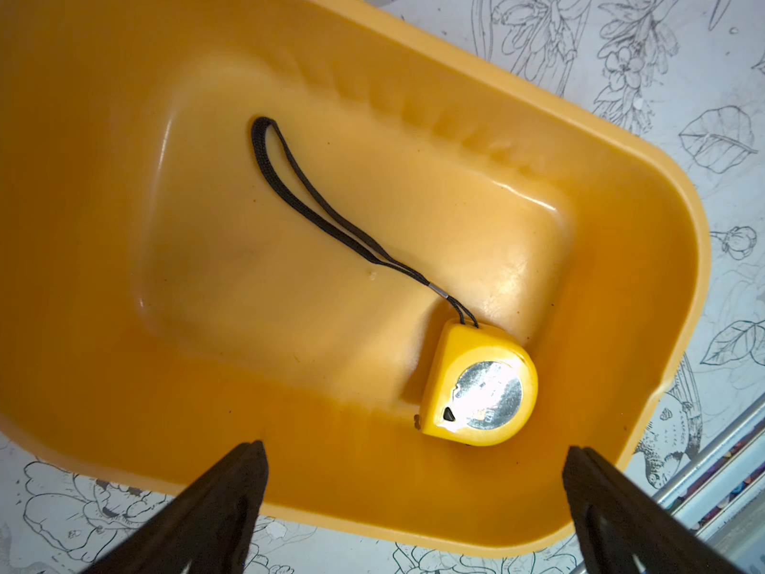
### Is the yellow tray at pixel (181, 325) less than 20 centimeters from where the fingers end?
Yes.

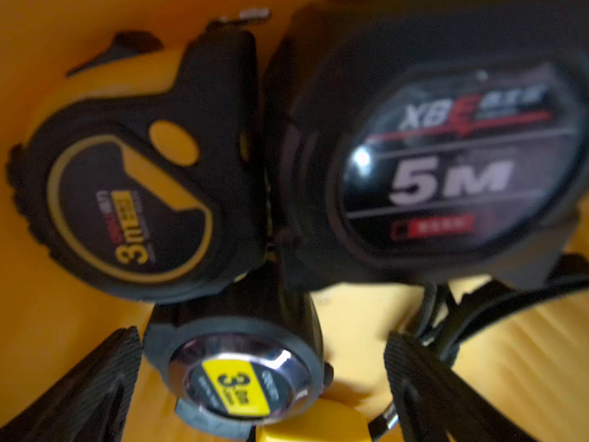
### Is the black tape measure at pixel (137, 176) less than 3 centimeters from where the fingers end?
No.

